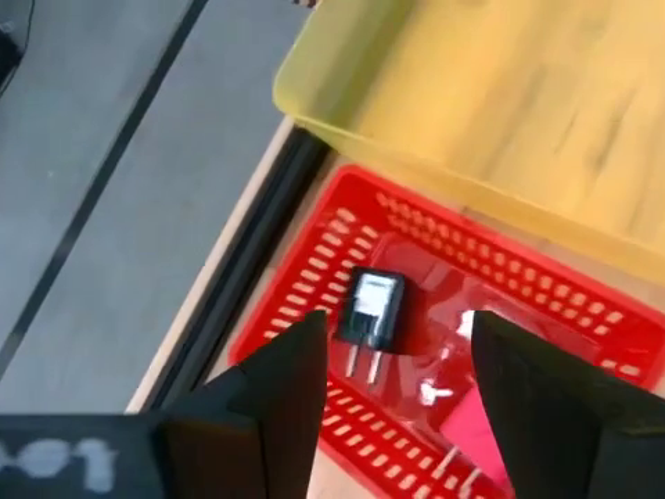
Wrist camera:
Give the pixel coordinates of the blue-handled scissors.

no blue-handled scissors in this image

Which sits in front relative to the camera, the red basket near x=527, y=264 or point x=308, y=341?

point x=308, y=341

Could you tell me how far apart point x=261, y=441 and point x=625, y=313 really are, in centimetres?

about 14.9cm

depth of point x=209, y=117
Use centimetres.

about 155.9cm

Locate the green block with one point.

not in view

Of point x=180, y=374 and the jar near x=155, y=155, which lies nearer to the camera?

not found

